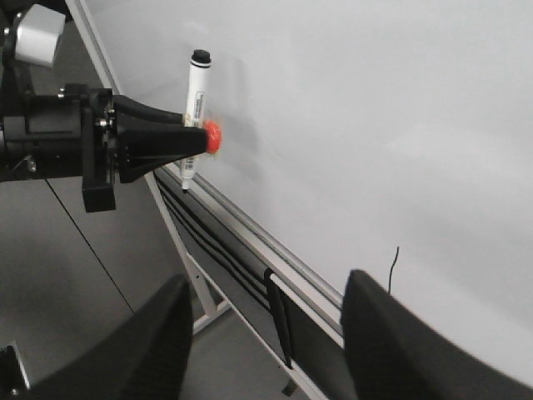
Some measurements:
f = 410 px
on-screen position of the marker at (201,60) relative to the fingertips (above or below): above
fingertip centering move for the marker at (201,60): 1.9 inches left; 2.2 inches up
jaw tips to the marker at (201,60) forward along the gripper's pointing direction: 8.5 inches
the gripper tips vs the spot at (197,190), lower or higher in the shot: lower
